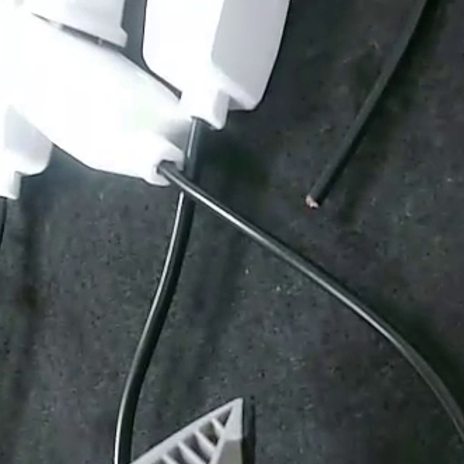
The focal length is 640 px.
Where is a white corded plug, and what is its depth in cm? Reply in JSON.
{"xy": [209, 41], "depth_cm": 13.9}
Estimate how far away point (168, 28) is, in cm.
14.1
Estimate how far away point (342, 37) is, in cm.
15.2
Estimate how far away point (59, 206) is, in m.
0.184
